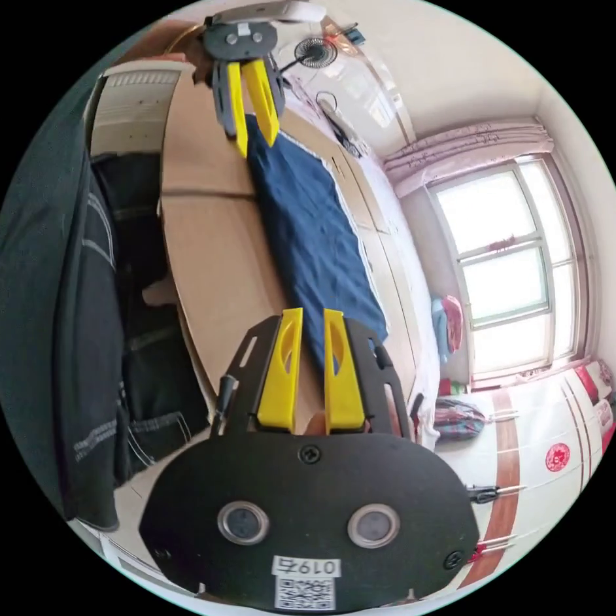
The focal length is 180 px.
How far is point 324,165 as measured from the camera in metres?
0.527

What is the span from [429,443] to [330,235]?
1.256 m

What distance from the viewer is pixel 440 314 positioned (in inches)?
84.53

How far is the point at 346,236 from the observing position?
504 mm

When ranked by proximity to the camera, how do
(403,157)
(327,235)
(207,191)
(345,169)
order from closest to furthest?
1. (207,191)
2. (327,235)
3. (345,169)
4. (403,157)

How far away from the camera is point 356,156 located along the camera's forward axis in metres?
1.176

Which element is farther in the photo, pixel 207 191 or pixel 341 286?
pixel 341 286

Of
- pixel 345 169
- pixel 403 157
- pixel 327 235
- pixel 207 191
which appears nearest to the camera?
pixel 207 191

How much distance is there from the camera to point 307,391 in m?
0.320

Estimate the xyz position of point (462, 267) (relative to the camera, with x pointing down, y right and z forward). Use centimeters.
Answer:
(-72.7, 270.4, 248.6)

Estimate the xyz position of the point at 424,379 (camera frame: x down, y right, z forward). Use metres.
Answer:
(0.534, 0.874, 1.148)

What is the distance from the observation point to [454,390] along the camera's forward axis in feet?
7.752

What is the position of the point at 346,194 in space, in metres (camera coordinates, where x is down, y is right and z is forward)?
(-0.487, 0.163, 0.693)

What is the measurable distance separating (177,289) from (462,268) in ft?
12.231

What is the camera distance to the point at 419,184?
7.277ft

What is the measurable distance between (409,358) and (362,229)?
683mm

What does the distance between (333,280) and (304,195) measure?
20.5cm

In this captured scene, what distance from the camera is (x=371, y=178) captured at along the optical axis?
1.423 m

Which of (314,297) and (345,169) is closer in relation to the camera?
(314,297)

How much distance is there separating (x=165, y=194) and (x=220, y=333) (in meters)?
0.234

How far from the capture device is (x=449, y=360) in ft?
8.533

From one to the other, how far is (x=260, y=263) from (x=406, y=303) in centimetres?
98.1

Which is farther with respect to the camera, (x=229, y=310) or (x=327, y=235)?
(x=327, y=235)
